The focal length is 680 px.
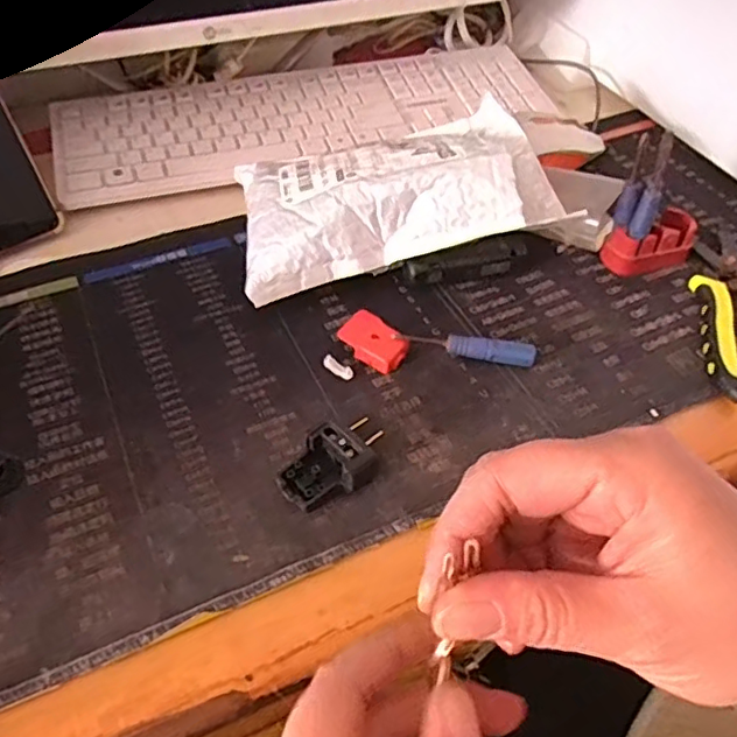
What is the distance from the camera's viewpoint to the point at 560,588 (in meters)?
0.189

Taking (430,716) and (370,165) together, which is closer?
(430,716)

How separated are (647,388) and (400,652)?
0.267m

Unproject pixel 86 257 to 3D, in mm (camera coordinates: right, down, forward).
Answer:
(-203, -80, 486)

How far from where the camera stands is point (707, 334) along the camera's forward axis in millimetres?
431

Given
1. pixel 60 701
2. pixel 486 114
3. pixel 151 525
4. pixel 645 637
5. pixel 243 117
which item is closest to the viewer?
pixel 645 637

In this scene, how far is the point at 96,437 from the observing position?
1.247 ft

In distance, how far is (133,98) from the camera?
581 mm

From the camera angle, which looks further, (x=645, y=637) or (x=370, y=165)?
(x=370, y=165)

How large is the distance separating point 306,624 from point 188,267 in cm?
27.1

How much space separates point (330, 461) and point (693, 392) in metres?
0.222

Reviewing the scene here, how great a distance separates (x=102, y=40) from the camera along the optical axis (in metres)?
0.505

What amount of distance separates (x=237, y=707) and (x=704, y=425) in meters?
0.294

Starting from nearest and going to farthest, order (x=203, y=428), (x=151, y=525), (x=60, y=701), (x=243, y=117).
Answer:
1. (x=60, y=701)
2. (x=151, y=525)
3. (x=203, y=428)
4. (x=243, y=117)

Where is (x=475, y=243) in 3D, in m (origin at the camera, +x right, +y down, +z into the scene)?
(0.071, -0.084, 0.452)

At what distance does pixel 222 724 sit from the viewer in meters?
0.300

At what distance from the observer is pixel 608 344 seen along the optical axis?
0.430m

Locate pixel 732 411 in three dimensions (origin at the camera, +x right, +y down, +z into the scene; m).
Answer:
(0.213, 0.025, 0.396)

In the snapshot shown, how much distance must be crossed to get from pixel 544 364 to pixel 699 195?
24.3cm

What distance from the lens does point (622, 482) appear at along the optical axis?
0.186 metres

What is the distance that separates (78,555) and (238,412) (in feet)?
0.367

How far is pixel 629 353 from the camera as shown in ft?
1.401

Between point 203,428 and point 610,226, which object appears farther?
point 610,226
